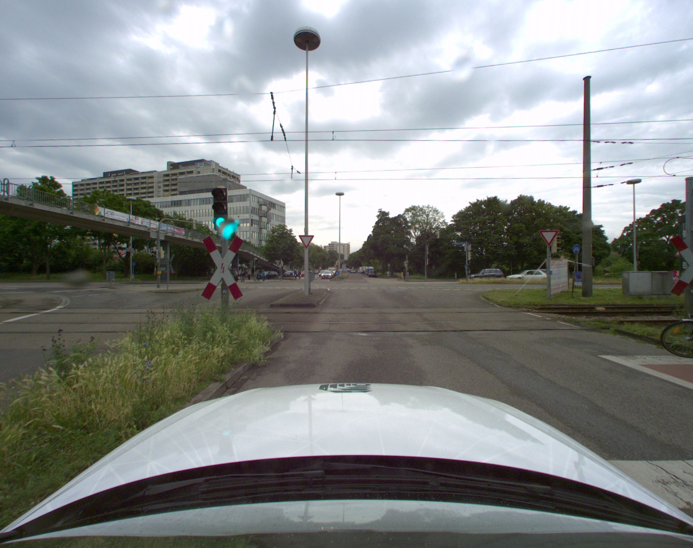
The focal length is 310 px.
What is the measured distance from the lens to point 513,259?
54.0 metres

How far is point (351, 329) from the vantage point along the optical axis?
324 inches

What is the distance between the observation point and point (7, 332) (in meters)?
8.04

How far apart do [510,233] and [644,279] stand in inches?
1494

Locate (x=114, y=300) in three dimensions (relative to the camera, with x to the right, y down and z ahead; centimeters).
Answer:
(-1154, 131, 1549)

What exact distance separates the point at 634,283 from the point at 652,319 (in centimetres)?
562

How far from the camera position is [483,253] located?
6016 centimetres

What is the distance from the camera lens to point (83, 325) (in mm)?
9088

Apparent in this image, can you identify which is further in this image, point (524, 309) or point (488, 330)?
point (524, 309)

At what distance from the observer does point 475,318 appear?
10085 mm

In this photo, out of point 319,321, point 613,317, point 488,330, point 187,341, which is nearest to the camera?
point 187,341

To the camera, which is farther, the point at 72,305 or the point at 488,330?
the point at 72,305

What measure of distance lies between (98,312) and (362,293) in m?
12.5

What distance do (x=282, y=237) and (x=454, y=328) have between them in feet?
152

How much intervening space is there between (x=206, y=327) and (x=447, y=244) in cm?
5362

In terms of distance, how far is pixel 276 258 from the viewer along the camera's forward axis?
51.9 metres

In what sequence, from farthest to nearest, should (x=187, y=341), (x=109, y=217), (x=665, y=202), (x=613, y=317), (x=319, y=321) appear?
(x=665, y=202), (x=109, y=217), (x=613, y=317), (x=319, y=321), (x=187, y=341)

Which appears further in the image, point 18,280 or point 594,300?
point 18,280

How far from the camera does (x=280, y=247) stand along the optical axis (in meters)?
50.2

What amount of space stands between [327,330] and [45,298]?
18465 mm

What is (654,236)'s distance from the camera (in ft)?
174

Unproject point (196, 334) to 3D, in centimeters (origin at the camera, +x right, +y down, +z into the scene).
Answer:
(-256, 102, 535)

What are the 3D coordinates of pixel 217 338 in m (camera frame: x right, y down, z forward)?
(-2.14, 1.04, 5.21)
